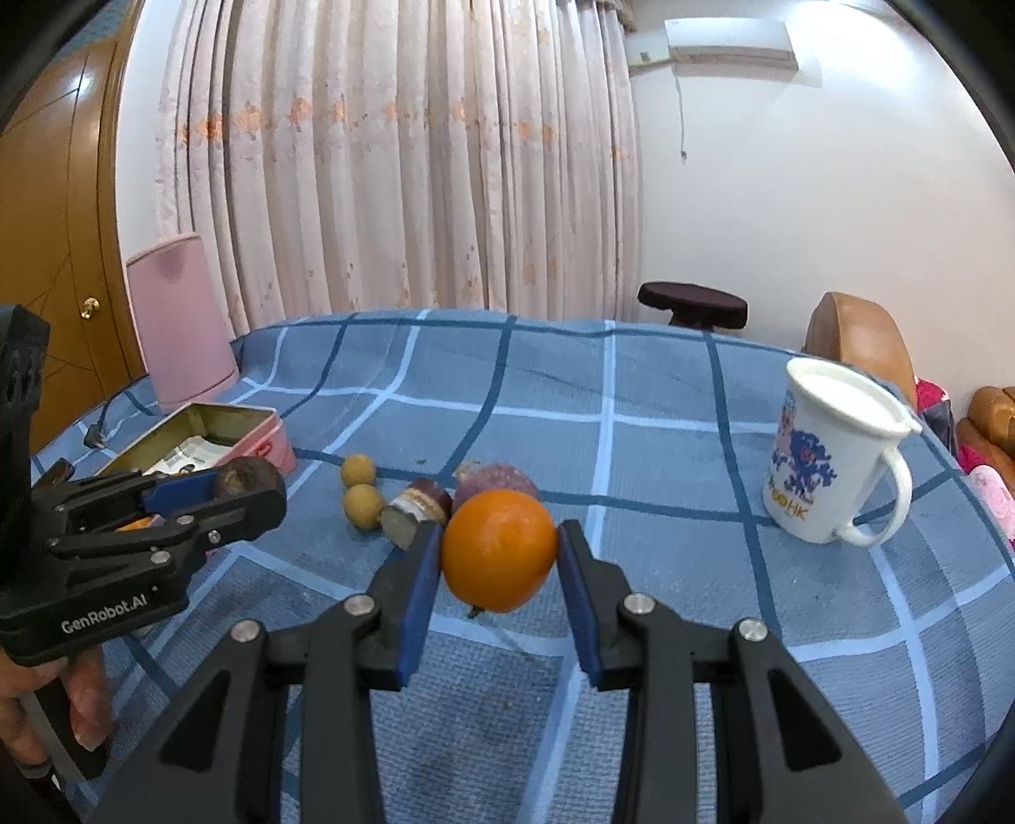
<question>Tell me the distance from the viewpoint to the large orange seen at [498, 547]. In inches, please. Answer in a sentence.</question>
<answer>In camera coordinates, the large orange seen at [498, 547] has a depth of 4 in.</answer>
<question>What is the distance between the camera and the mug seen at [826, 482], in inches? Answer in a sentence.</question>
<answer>The z-distance from the camera to the mug seen at [826, 482] is 6 in.</answer>
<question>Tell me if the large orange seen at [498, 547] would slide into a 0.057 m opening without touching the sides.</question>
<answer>yep</answer>
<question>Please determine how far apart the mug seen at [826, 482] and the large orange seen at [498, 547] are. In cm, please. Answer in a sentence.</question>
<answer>The large orange seen at [498, 547] lies at a distance from the mug seen at [826, 482] of about 20 cm.</answer>
